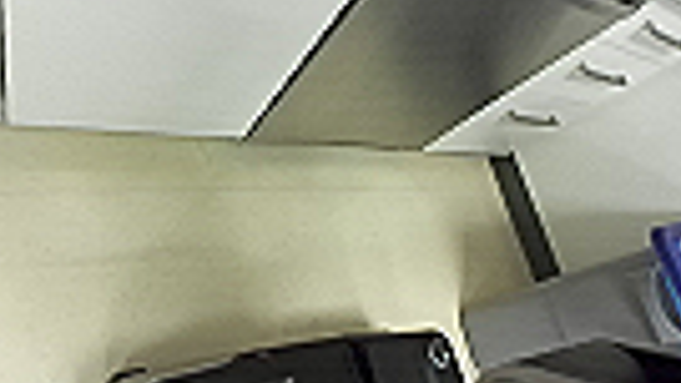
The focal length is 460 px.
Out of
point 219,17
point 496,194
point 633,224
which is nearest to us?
point 219,17

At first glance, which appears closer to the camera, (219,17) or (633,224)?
(219,17)

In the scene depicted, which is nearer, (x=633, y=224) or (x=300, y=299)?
(x=300, y=299)

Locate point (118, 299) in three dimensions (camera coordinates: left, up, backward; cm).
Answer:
(44.7, -21.9, -92.9)

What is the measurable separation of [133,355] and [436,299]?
856 mm

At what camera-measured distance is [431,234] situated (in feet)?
4.93

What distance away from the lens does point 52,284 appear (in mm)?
884

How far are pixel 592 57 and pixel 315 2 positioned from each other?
785 mm

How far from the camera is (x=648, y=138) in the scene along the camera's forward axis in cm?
137.6

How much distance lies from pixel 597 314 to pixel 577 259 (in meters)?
0.62

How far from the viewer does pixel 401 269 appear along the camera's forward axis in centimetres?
136.4

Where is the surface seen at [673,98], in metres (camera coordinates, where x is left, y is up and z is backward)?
(-0.969, 0.272, -1.314)

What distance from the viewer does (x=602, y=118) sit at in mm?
1487

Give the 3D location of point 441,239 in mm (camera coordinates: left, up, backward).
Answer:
(-338, -160, -1517)

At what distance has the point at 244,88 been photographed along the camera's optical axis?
941 mm

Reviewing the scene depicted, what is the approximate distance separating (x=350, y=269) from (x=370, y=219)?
18.7 centimetres

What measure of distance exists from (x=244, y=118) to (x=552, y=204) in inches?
46.27

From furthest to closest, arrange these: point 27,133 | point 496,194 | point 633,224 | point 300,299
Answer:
point 496,194
point 633,224
point 300,299
point 27,133

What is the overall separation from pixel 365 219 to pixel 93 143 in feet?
2.41

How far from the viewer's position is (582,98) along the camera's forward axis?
1.39 metres

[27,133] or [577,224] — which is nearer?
[27,133]

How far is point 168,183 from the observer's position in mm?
1085

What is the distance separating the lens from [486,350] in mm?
1299
